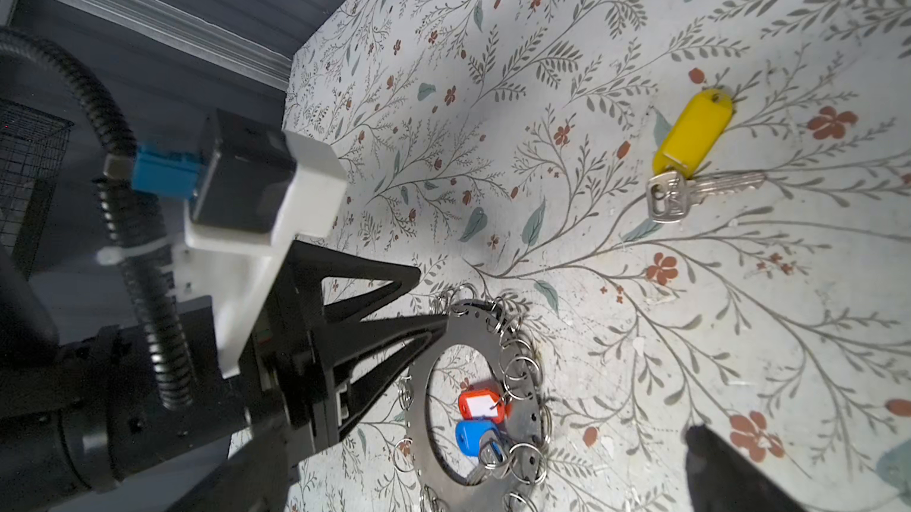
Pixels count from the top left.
Getting the red-tagged key located at column 479, row 402 to the yellow-tagged key located at column 705, row 117 means moving it which way on screen, right or left?
right

In terms of width, is the yellow-tagged key located at column 705, row 117 larger than 1.3 in? Answer yes or no.
No

From the yellow-tagged key located at column 705, row 117, is the red-tagged key located at column 479, row 402 down or up in the frame?
down

